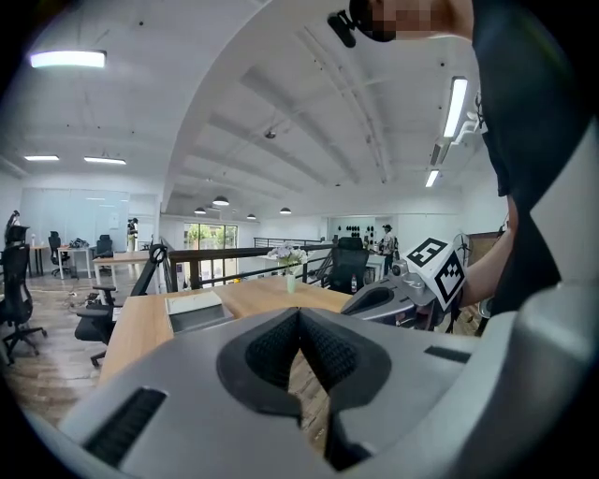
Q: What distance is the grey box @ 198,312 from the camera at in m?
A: 0.50 metres.
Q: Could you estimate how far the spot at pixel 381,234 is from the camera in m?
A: 5.31 metres.
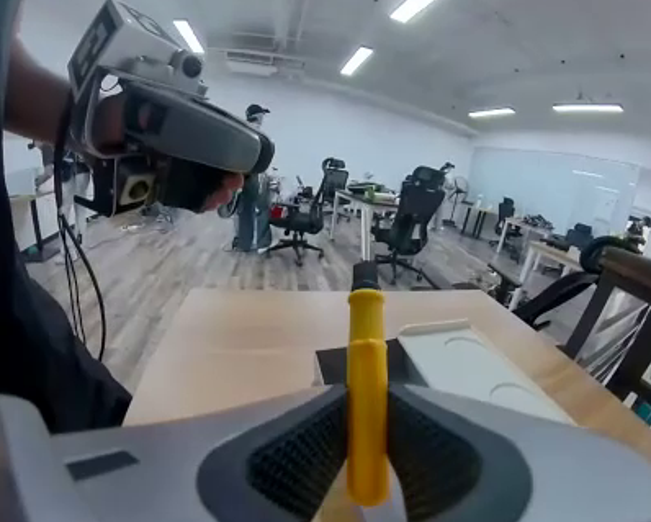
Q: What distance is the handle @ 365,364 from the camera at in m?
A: 0.11 metres.
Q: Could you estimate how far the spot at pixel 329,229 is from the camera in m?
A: 4.03 metres.
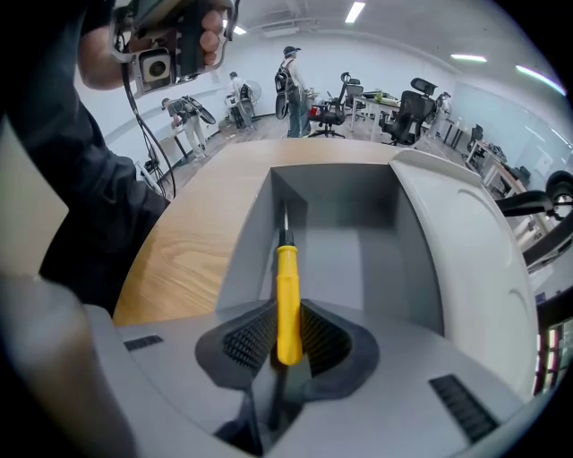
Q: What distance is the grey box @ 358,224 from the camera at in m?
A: 0.14 metres.
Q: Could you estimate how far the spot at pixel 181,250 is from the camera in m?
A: 0.16 metres.
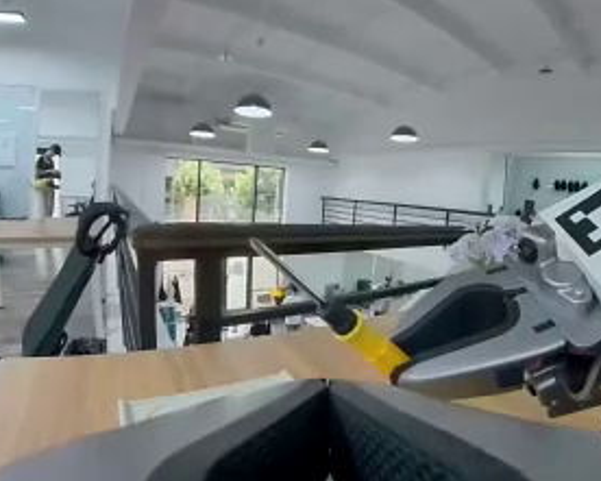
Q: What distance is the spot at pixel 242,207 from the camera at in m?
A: 6.58 metres.
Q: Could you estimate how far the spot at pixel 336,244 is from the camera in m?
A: 0.94 metres.
